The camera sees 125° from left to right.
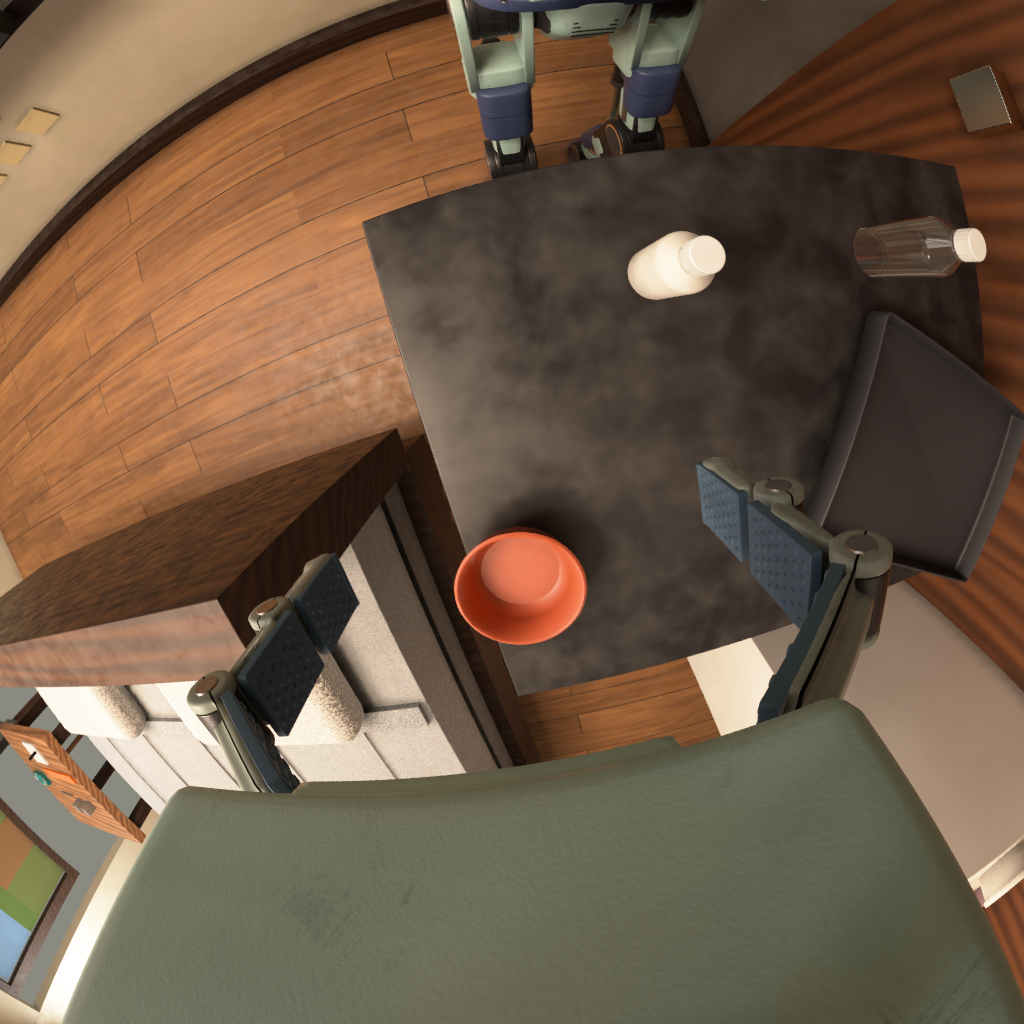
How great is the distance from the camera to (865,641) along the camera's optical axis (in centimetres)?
8.5

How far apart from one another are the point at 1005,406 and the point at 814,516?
32.8cm

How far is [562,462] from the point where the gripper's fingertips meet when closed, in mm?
205

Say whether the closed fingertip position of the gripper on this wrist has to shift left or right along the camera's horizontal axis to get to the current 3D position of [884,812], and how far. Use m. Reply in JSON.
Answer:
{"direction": "right", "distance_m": 0.030}

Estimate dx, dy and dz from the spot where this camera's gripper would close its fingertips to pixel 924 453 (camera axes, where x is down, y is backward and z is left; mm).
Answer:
(-70, -178, -424)

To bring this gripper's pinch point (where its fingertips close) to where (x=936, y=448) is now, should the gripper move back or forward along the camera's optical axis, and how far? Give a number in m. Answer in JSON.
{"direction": "forward", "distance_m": 0.175}

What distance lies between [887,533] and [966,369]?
0.195 m

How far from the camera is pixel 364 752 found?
112.0 cm

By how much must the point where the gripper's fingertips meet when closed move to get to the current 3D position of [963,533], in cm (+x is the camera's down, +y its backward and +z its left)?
(1.7, -21.2, -55.0)

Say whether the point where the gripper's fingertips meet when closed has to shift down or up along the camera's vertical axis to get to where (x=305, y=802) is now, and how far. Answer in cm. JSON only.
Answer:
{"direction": "down", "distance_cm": 2.6}

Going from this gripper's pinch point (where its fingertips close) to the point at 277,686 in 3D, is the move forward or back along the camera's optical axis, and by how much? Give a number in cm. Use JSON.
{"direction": "back", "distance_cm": 5.3}

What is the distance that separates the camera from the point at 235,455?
4.750ft

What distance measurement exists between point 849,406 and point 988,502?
0.978 feet

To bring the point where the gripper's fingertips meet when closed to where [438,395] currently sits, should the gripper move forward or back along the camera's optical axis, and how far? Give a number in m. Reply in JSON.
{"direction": "forward", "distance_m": 0.176}

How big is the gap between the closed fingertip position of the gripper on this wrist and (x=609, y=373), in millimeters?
216

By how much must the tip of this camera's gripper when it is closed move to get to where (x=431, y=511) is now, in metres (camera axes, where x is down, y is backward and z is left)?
(-0.011, -1.092, 0.221)

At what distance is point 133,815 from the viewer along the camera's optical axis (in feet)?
4.708

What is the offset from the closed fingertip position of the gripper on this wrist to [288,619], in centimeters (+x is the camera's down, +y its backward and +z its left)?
(2.4, 3.8, 7.2)

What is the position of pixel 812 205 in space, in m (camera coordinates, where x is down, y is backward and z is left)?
(-0.256, -0.274, -0.251)

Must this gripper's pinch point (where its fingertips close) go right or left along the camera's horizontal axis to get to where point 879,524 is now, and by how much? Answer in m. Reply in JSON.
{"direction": "right", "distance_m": 0.377}
